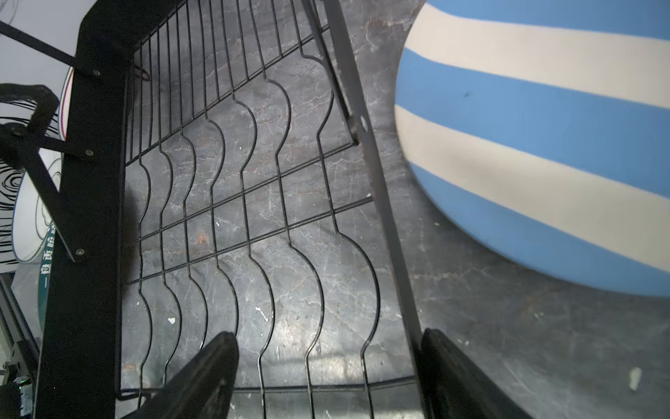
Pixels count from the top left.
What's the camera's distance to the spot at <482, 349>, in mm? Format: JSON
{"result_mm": 126}
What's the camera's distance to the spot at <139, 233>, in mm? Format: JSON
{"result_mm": 273}
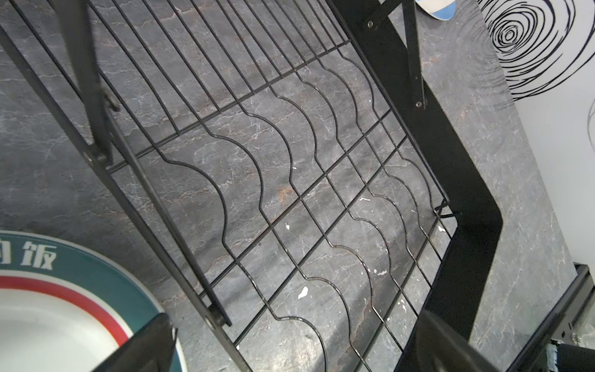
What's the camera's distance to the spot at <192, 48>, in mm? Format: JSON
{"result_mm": 214}
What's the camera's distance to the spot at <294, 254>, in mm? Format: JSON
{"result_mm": 228}
